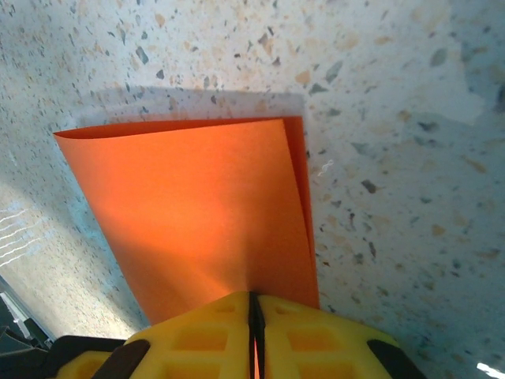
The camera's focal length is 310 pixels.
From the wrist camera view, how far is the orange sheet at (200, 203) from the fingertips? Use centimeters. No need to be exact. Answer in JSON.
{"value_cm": 4}
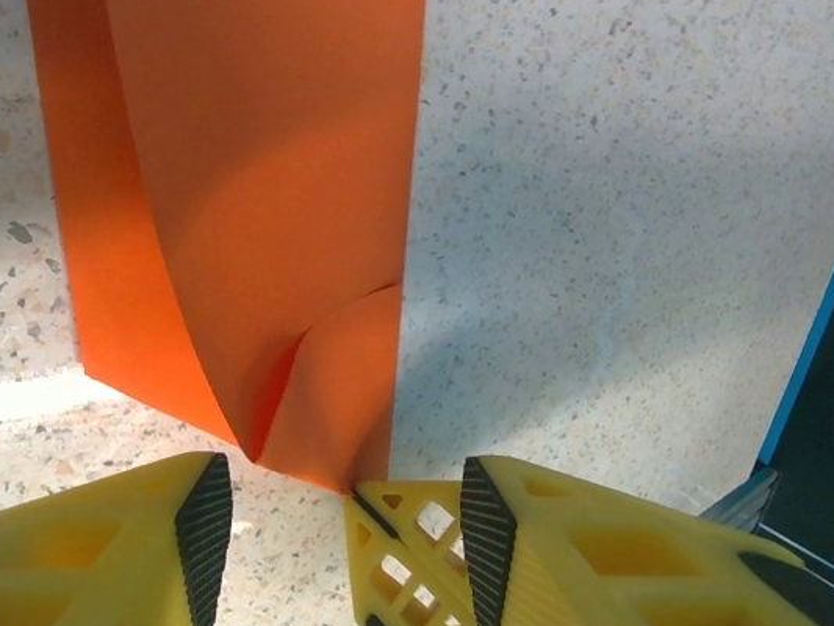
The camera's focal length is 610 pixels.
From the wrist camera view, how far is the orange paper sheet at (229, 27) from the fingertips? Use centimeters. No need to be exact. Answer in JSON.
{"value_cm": 9}
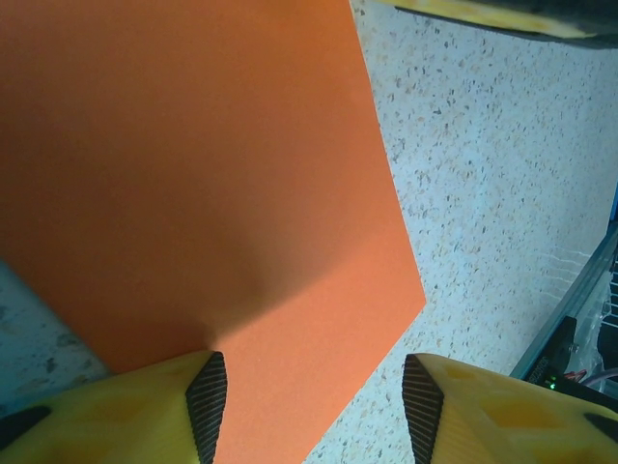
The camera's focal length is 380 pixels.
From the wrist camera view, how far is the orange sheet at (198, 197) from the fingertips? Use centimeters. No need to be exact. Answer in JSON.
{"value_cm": 5}
